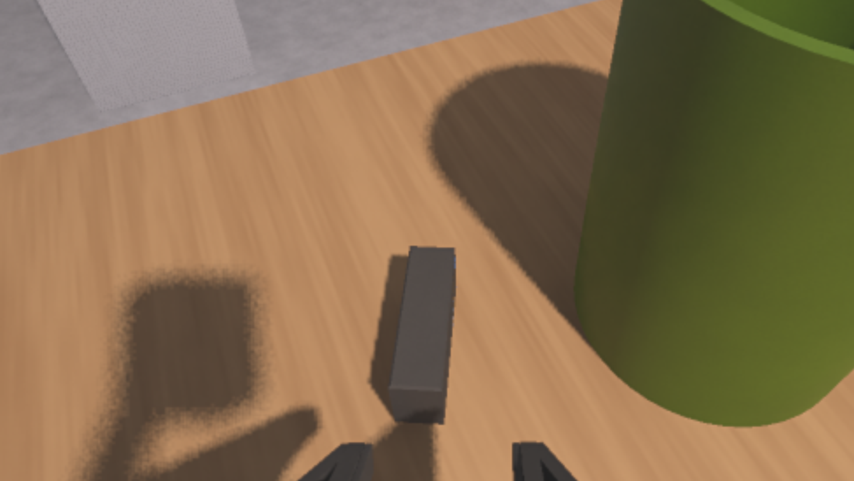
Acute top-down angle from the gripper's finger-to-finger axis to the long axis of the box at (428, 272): 87°
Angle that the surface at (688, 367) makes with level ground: 88°
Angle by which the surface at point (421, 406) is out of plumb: 0°
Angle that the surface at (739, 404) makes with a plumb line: 2°
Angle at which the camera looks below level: 51°
